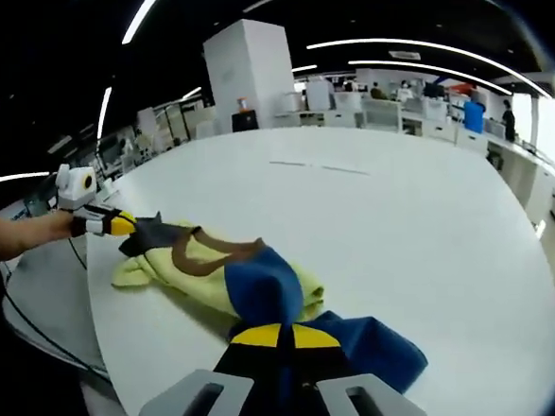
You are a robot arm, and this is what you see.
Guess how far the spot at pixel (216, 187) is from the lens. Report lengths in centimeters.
48.3cm

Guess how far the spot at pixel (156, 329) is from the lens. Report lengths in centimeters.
16.2cm

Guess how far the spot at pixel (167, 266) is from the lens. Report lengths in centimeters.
21.0cm

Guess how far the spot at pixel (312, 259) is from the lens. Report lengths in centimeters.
22.5cm

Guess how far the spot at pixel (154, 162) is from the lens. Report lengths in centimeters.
132.5cm

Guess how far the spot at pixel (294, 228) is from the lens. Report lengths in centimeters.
28.4cm

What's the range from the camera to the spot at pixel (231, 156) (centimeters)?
76.4cm

